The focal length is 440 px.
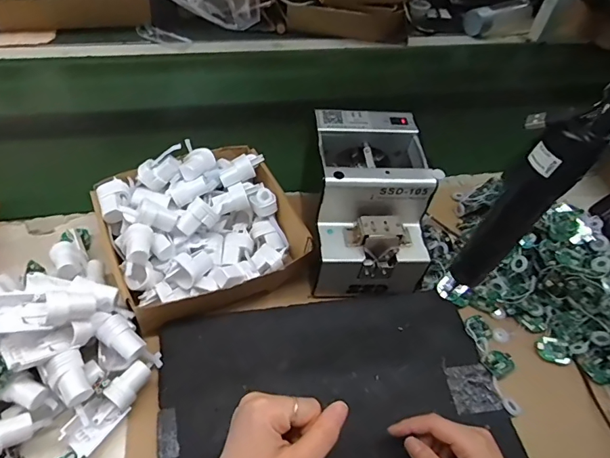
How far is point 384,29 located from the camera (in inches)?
39.12

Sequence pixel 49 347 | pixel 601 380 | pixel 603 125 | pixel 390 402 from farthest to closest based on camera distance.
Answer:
pixel 601 380, pixel 390 402, pixel 49 347, pixel 603 125

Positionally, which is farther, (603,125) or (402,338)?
(402,338)

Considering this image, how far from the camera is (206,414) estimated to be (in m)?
0.432

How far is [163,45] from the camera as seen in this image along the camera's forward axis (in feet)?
2.888

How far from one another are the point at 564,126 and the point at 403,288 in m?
0.281

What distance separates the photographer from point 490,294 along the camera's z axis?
1.810 ft

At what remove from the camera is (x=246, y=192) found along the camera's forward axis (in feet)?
1.813

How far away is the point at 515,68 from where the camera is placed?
3.155 feet

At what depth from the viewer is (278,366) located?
1.540ft

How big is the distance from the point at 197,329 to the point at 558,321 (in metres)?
0.416

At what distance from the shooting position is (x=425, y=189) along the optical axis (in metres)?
0.485

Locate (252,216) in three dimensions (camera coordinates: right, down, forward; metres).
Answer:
(-0.068, -0.016, 0.568)

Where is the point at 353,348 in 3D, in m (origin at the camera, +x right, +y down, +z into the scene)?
(0.051, 0.129, 0.486)

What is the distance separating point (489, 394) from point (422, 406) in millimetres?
79

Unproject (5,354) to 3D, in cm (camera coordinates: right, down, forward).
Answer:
(-26.1, 10.9, 37.5)

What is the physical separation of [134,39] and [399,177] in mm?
677

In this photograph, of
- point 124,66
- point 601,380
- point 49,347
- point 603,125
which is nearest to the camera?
point 603,125

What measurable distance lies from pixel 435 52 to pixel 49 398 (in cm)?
96.0

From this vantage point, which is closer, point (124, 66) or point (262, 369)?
point (262, 369)

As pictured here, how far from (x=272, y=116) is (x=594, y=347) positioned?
2.061 ft

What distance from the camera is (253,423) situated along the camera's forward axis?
0.990 feet

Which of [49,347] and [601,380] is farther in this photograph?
[601,380]
